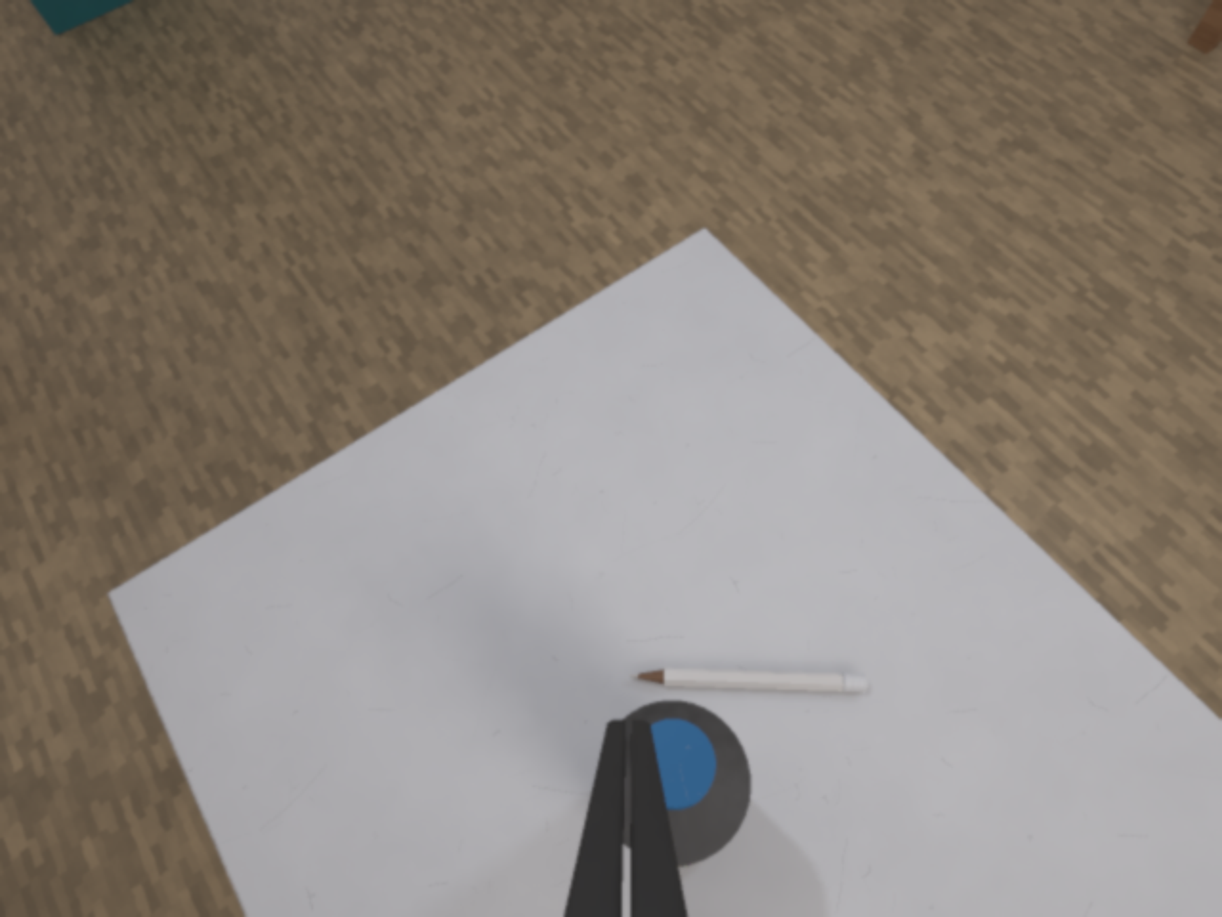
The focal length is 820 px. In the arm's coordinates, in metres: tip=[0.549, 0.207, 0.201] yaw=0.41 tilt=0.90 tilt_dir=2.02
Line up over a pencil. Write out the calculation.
Pencil: pixel (757, 679)
Spot straight below the gripper: (652, 809)
Offset right in the picture ≈ 0.059 m
Offset up in the picture ≈ 0.082 m
Picture right, in the arm's axes = (cos(yaw), sin(yaw)) = (cos(0.41), sin(0.41)) = (0.917, 0.399)
Picture up, in the arm's axes = (-sin(yaw), cos(yaw)) = (-0.399, 0.917)
Move = offset right · picture right + offset up · picture up = 0.059 · (0.917, 0.399) + 0.082 · (-0.399, 0.917) = (0.021, 0.099) m
Goal = tip + move = (0.549, 0.207) + (0.021, 0.099) = (0.570, 0.306) m
Length of the move = √(0.021² + 0.099²) = 0.101 m
Lined up already (within 0.02 m)? 0.101 ≥ 0.02, so no
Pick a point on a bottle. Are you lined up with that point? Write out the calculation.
Bottle: pixel (694, 776)
Spot straight below the gripper: (652, 809)
Offset right in the picture ≈ 0.016 m
Offset up in the picture ≈ 0.009 m
Picture right, in the arm's axes = (cos(yaw), sin(yaw)) = (cos(0.41), sin(0.41)) = (0.917, 0.399)
Picture up, in the arm's axes = (-sin(yaw), cos(yaw)) = (-0.399, 0.917)
Move = offset right · picture right + offset up · picture up = 0.016 · (0.917, 0.399) + 0.009 · (-0.399, 0.917) = (0.011, 0.015) m
Goal = tip + move = (0.549, 0.207) + (0.011, 0.015) = (0.560, 0.222) m
Length of the move = √(0.011² + 0.015²) = 0.019 m
Lined up (within 0.02 m)? 0.019 < 0.02, so yes
